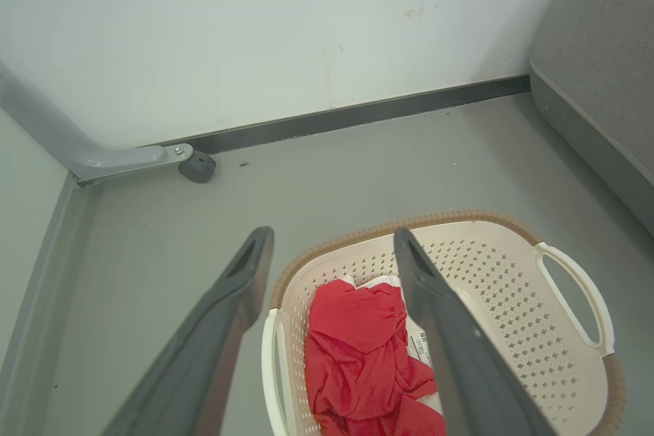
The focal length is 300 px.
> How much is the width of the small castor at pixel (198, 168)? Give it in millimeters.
52 mm
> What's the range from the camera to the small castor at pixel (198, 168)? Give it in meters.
0.542 m
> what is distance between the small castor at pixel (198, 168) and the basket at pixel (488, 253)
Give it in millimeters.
490 mm
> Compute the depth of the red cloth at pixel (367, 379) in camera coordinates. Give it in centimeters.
33.6 cm
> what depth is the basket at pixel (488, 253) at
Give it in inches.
14.3 in
